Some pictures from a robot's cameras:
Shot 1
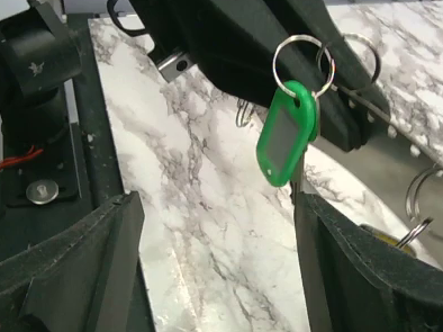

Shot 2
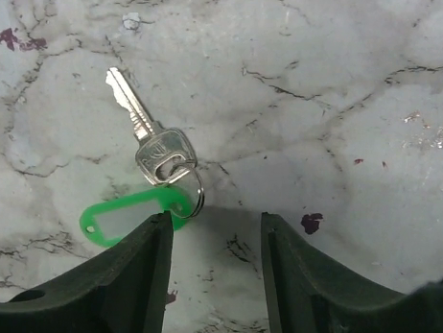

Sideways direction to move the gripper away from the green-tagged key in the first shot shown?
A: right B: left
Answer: B
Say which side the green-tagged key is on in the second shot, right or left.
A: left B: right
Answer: A
